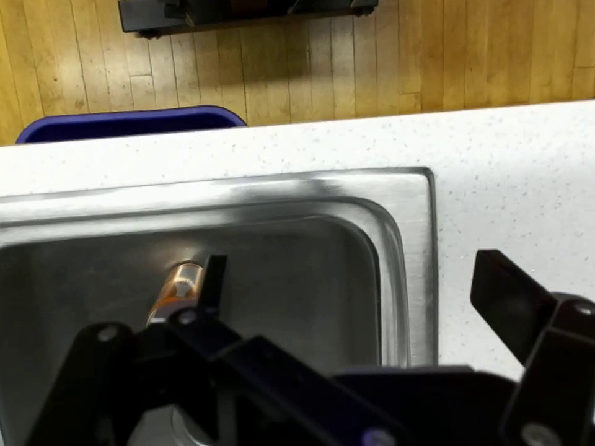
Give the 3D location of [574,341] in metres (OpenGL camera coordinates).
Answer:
(0.059, -0.025, -0.102)

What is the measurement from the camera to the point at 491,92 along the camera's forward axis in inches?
51.64

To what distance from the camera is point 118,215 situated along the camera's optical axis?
0.36 meters

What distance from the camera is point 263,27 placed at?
1.19 metres

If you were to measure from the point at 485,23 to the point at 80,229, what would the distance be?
125.4 centimetres

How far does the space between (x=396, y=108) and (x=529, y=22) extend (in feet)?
1.36

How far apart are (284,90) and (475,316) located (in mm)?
937

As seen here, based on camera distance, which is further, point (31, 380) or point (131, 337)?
point (31, 380)

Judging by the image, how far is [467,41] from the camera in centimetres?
126.9

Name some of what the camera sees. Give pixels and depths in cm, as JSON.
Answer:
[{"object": "purple bin", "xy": [132, 122], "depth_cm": 70.4}]

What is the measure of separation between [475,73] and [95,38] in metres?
1.02

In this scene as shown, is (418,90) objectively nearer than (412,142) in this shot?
No

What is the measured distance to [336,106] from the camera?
1266 mm

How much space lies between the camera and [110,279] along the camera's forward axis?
1.449 ft

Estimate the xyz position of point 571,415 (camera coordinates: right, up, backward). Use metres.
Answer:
(0.045, -0.032, -0.078)

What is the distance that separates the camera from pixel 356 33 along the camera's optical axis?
1.23 metres

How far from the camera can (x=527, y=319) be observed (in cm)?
13.3

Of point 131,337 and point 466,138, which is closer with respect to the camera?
point 131,337
